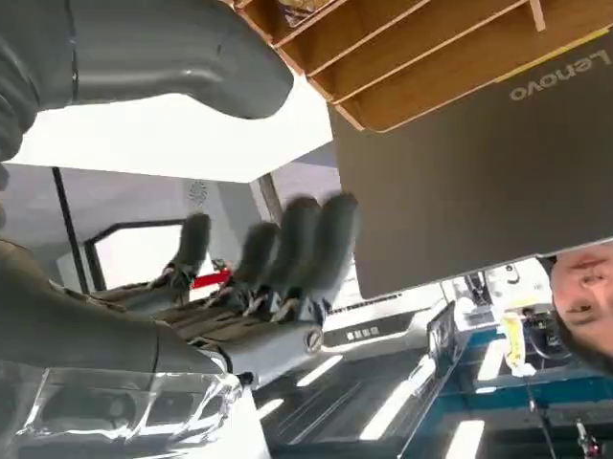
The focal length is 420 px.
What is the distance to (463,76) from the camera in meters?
0.22

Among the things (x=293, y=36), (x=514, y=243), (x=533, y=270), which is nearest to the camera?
(x=293, y=36)

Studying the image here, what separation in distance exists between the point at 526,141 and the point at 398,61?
0.461ft

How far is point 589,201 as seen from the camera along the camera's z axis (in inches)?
10.50

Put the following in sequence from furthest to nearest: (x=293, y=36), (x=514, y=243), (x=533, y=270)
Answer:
(x=533, y=270) > (x=514, y=243) > (x=293, y=36)

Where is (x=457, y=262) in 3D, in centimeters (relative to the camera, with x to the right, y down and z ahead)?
(10.7, 2.4, 30.2)

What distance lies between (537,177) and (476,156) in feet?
0.15

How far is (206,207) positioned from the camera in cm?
155.4

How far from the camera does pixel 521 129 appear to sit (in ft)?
0.99

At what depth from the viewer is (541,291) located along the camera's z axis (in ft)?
6.12

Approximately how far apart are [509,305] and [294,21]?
204.6 centimetres

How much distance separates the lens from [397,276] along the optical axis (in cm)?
32.4

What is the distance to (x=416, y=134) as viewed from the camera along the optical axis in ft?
1.15

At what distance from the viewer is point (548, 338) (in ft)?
6.57

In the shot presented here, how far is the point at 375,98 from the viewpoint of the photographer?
0.25 meters

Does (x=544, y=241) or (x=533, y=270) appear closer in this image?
(x=544, y=241)

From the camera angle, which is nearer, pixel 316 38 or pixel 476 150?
pixel 316 38

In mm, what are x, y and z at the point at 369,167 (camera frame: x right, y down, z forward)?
(54, -54, 368)

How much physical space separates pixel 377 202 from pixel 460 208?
0.07 meters

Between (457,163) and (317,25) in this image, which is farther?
(457,163)

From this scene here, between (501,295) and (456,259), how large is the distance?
185.7 cm

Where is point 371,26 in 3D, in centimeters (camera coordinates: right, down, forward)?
(3.0, -9.5, 19.5)
